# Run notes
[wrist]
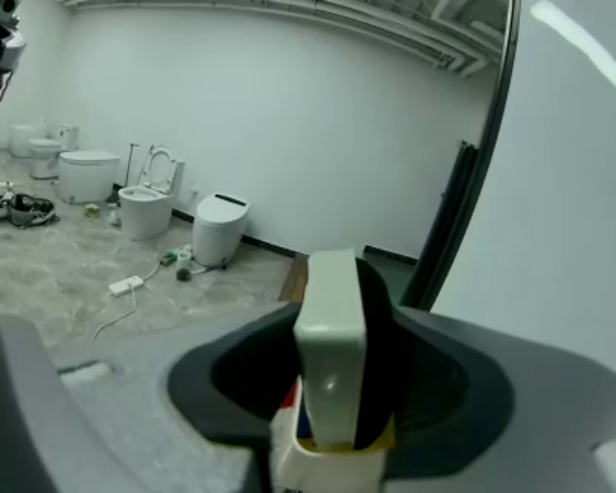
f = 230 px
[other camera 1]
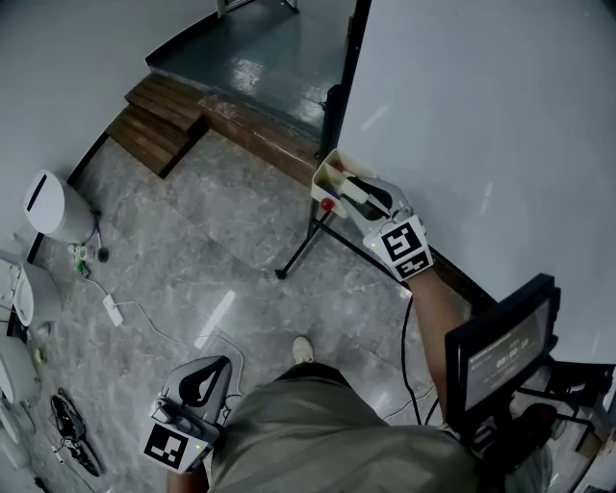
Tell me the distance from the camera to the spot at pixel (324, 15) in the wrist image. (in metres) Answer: 1.54
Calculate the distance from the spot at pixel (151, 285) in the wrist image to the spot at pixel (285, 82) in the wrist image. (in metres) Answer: 2.16
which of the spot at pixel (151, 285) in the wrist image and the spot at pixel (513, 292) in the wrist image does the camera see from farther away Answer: spot at pixel (151, 285) in the wrist image
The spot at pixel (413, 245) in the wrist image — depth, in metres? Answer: 2.37
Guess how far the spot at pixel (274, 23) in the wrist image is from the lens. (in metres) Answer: 1.71
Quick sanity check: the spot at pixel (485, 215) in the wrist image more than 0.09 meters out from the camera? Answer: yep
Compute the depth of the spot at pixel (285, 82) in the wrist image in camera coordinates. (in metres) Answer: 1.93
